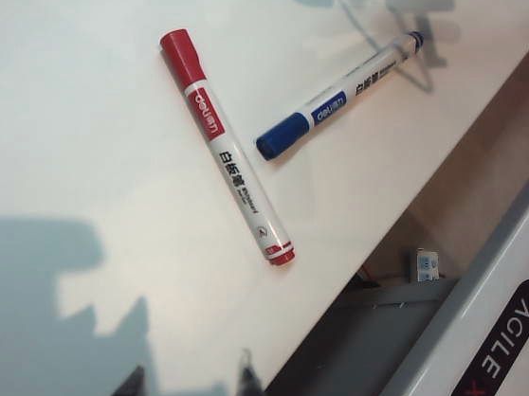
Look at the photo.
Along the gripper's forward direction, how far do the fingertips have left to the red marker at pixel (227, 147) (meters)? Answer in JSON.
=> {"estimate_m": 0.163}
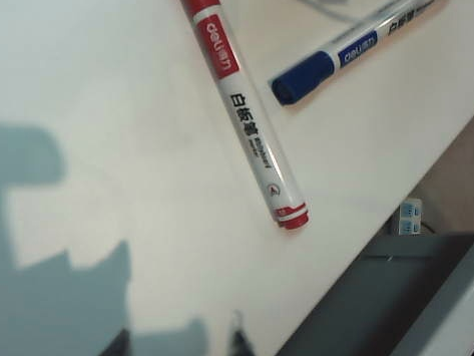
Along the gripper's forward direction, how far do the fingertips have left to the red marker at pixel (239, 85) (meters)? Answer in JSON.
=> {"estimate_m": 0.141}
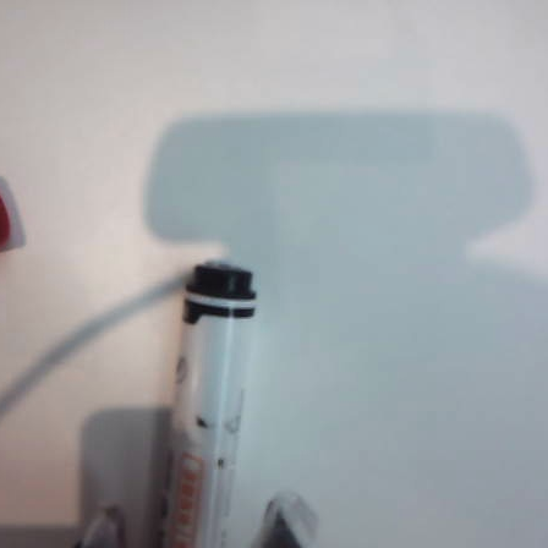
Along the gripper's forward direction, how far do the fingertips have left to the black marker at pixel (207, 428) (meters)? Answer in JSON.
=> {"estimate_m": 0.021}
